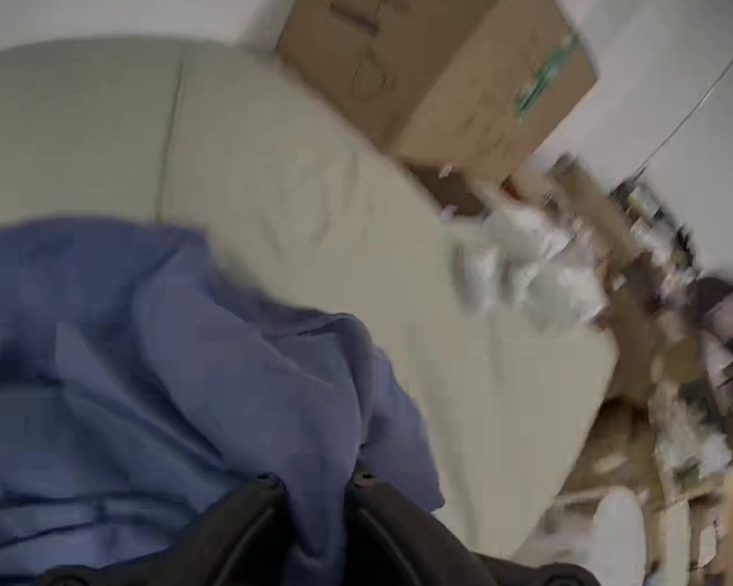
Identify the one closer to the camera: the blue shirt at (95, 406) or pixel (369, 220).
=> The blue shirt at (95, 406).
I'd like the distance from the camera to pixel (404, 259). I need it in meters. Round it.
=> 0.39 meters.
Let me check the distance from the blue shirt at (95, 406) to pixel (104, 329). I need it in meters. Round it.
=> 0.05 meters.
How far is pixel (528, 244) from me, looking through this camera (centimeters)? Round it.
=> 56 centimeters.
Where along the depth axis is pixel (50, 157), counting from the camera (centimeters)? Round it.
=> 22 centimeters.
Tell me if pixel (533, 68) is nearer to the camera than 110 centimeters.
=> Yes.
